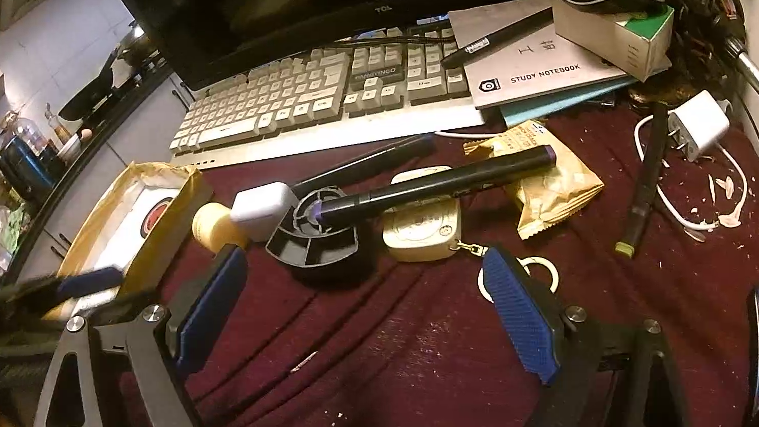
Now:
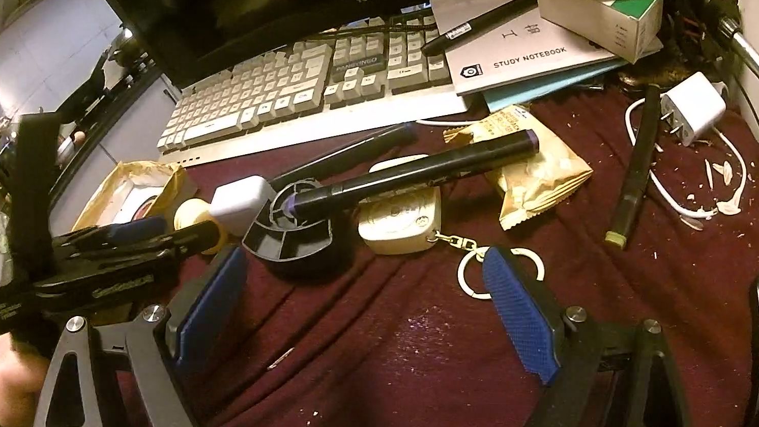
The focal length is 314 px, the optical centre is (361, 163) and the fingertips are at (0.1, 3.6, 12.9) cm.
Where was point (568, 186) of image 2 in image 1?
[582, 199]
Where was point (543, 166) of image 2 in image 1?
[558, 180]
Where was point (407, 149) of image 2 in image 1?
[426, 159]
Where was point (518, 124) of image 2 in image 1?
[535, 139]
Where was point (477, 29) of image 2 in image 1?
[495, 44]
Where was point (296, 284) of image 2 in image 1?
[319, 289]
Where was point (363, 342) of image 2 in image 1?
[388, 346]
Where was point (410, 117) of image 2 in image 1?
[429, 128]
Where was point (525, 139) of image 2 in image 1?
[543, 154]
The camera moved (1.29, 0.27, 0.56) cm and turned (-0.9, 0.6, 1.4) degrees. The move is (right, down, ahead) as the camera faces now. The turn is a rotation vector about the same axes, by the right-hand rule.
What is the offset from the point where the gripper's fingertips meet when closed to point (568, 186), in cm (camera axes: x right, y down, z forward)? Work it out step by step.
Same point in image 1: (582, 199)
Lens distortion: too large to triangulate
Estimated depth ~ 13.9 cm
Right of the camera ~ 11.0 cm
Down from the camera ~ 1.2 cm
Offset = (right, down, depth) - fingertips = (11.0, 1.2, 13.9) - (0.1, 3.6, 12.9) = (10.9, -2.4, 1.0) cm
Would closing now pinch that exact spot? no
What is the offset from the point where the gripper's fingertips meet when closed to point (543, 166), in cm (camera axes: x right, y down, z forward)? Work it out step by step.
Same point in image 1: (558, 180)
Lens distortion: too large to triangulate
Estimated depth ~ 14.4 cm
Right of the camera ~ 9.5 cm
Down from the camera ~ 0.2 cm
Offset = (right, down, depth) - fingertips = (9.5, 0.2, 14.4) - (0.1, 3.6, 12.9) = (9.4, -3.4, 1.5) cm
Would closing now pinch that exact spot? no
